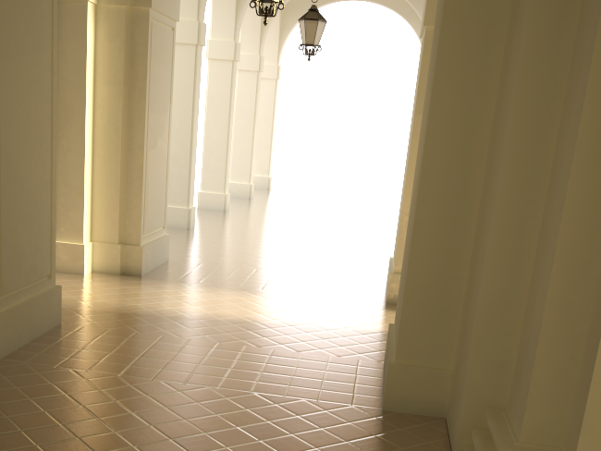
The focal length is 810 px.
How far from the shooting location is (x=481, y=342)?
5729 mm

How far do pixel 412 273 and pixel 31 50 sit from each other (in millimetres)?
4040

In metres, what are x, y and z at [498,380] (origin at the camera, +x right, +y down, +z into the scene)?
(1.41, 1.10, 5.74)

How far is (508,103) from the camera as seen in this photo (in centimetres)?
579

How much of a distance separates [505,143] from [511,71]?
1.78 ft

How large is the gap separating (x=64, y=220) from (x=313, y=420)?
20.2ft

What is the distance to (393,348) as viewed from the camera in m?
7.27

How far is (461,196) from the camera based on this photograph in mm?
6626

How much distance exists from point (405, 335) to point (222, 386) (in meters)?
1.67

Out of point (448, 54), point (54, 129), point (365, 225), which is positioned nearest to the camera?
point (448, 54)

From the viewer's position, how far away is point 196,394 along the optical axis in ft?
22.2

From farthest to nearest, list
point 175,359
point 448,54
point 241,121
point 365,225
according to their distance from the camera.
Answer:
1. point 241,121
2. point 365,225
3. point 175,359
4. point 448,54

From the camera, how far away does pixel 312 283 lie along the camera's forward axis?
40.2 feet

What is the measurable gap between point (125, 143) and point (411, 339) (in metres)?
6.13

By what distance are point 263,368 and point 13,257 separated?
8.47ft

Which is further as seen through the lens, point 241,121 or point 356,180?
point 356,180

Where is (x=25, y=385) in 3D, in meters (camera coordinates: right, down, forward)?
(-2.31, 1.33, 6.57)

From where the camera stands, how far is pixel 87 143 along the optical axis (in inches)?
441

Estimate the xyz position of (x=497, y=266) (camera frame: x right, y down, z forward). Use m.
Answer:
(1.35, 0.29, 5.66)

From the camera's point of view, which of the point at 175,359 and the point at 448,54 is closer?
the point at 448,54

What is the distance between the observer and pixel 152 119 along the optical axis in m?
11.7

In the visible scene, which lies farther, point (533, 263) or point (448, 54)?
point (448, 54)

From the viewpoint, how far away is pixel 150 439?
5.69 metres
